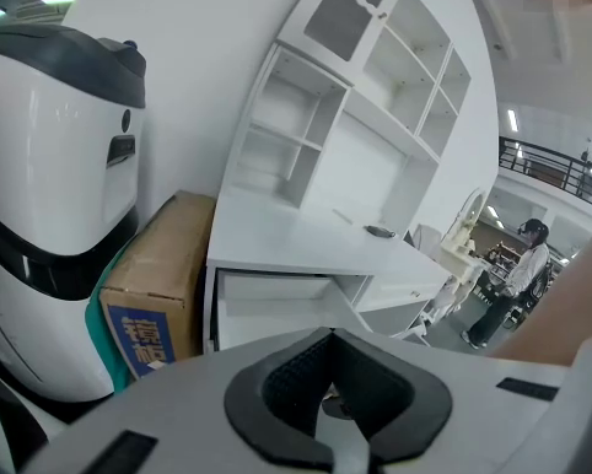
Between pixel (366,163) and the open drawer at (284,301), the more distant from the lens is pixel (366,163).
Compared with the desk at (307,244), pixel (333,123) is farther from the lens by 12cm.
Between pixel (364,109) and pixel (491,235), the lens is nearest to pixel (364,109).
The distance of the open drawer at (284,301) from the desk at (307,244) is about 19cm.
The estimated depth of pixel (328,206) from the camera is 103cm.
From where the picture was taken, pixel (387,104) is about 82cm away.
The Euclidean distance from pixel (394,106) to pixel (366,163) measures 37cm.
